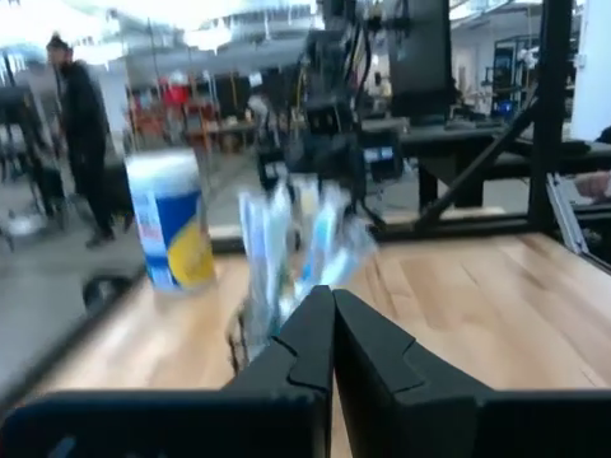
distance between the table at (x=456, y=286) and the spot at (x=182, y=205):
482 millimeters.
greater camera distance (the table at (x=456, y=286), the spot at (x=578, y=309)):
The table at (x=456, y=286).
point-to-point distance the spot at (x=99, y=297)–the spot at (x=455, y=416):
813 millimeters.
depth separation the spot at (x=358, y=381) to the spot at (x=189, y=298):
666 millimeters.
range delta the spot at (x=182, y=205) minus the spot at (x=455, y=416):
671 millimeters.
